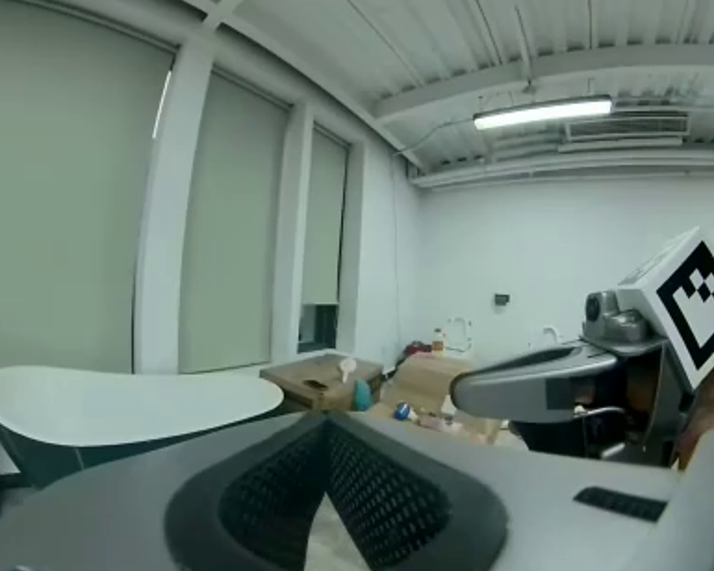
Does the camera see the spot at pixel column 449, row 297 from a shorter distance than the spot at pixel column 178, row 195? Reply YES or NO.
NO

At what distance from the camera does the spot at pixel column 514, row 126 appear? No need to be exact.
Approximately 9 ft

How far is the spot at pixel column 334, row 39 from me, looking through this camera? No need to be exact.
Approximately 5 ft

